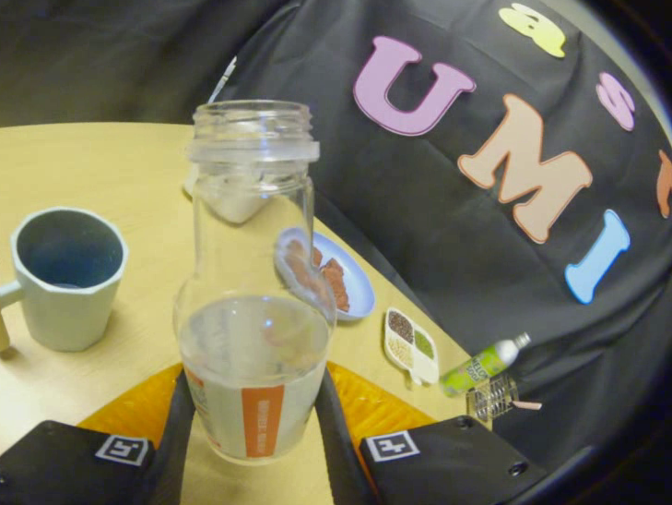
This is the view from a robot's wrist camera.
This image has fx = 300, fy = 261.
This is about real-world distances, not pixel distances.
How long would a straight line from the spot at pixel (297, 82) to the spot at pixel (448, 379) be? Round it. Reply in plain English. Just about 0.95 m.
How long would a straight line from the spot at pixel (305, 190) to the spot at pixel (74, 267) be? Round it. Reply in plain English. Just about 0.23 m.
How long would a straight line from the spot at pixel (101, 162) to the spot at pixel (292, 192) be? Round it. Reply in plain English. Just about 0.50 m.
